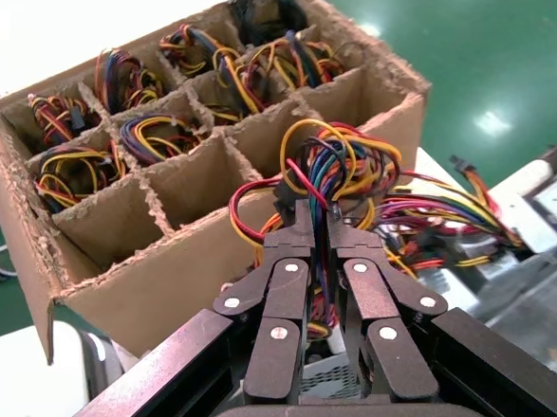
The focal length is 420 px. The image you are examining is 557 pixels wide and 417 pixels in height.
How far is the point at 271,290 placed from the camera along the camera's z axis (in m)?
0.11

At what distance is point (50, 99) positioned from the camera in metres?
0.45

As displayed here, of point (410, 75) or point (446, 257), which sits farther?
point (410, 75)

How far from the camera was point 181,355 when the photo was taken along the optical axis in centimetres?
8.7

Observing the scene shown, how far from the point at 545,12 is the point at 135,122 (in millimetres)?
2112

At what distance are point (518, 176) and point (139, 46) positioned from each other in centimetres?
48.1

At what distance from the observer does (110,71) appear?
44.7cm

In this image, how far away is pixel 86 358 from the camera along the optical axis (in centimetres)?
104.7

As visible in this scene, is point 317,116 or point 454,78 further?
point 454,78

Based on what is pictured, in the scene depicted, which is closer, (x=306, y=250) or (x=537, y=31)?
(x=306, y=250)

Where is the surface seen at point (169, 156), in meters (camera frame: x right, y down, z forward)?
(-0.115, -0.055, 0.442)

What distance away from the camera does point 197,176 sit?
0.45 metres

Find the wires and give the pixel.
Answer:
(341, 164)

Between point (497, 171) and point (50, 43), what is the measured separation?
1427 millimetres

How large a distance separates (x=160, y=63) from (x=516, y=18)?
1.93 metres

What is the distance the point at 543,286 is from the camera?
490 mm

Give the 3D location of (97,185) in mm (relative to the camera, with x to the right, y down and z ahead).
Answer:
(-193, -25, 446)

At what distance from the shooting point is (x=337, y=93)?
1.549 ft
